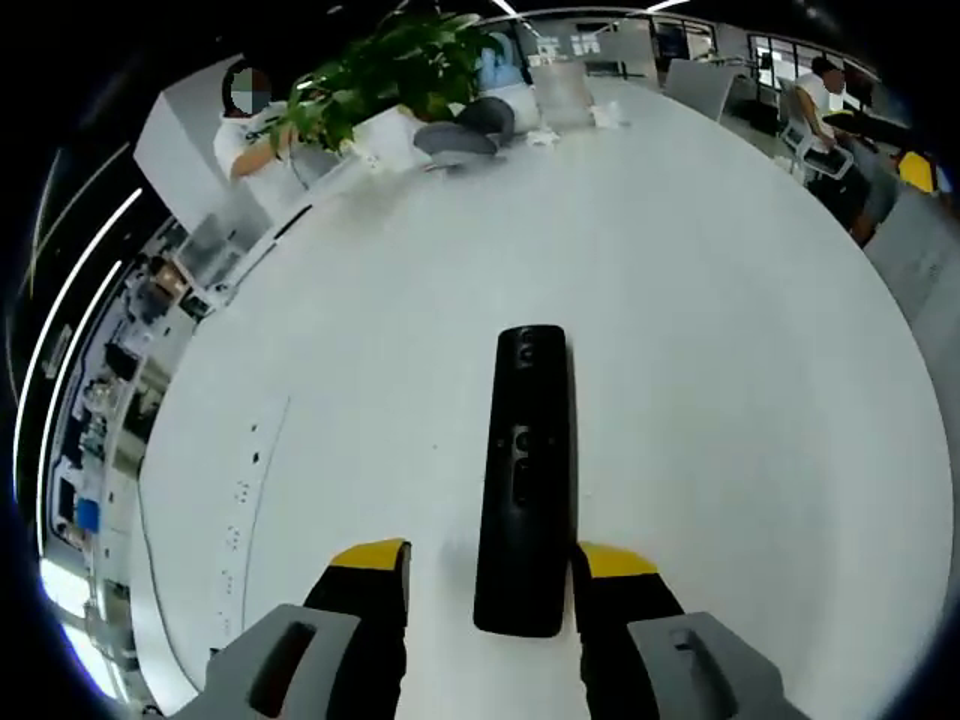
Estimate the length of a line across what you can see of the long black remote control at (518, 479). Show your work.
True span ≈ 3.7 cm
Endpoints: (486, 476), (570, 484)
Apparent span = √((570 − 486)² + (484 − 476)²) = 84 px
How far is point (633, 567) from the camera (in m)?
0.080
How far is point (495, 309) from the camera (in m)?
0.202
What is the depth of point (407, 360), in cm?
20.3
